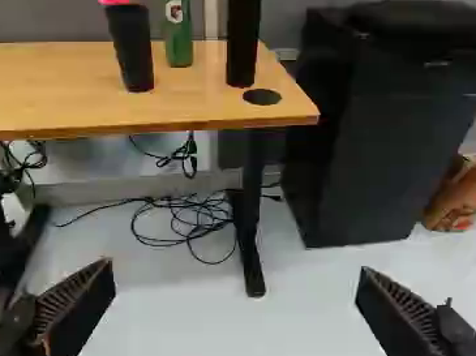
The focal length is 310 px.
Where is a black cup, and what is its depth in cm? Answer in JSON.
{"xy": [128, 21], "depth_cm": 63.3}
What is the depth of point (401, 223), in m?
1.20
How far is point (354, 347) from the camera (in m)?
0.95
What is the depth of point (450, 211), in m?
1.30
